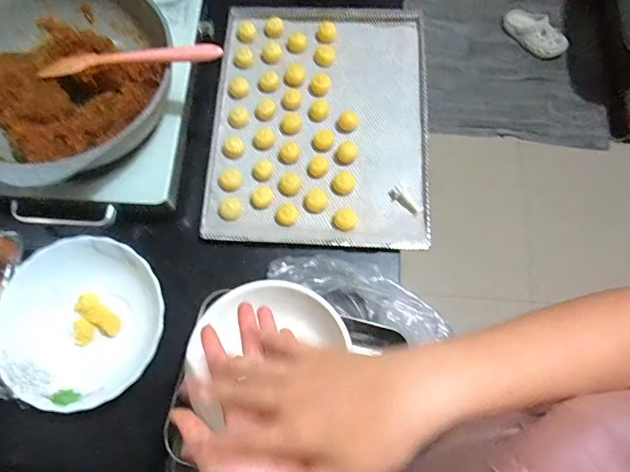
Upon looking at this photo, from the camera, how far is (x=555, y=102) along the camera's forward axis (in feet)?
5.384

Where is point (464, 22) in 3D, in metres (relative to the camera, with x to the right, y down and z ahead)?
(0.585, -0.837, 1.755)

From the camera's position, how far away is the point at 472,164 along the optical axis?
65.78 inches

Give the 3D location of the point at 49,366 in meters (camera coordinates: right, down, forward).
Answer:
(-0.317, 0.156, 0.516)

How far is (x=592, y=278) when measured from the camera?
5.704ft

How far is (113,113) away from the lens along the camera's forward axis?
539 millimetres

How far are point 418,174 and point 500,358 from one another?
372mm

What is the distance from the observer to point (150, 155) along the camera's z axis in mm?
585

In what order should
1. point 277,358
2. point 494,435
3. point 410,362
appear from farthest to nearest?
point 494,435 → point 277,358 → point 410,362

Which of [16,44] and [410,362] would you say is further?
[16,44]

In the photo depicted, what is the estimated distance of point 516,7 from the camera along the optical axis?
1.729 meters

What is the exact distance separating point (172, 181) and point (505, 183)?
4.684 ft

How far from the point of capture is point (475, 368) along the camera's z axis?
0.282 m

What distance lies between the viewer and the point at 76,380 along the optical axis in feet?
1.681

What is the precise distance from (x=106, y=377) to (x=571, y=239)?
171.6cm

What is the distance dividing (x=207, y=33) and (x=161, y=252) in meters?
0.338

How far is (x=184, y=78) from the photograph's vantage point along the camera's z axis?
0.611m

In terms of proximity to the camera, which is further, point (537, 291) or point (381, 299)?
point (537, 291)

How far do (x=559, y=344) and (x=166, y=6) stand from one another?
2.210 ft

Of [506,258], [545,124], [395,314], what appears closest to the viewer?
[395,314]

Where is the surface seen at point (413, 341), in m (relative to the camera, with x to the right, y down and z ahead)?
(0.111, 0.120, 0.503)

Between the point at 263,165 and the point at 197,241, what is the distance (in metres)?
0.141
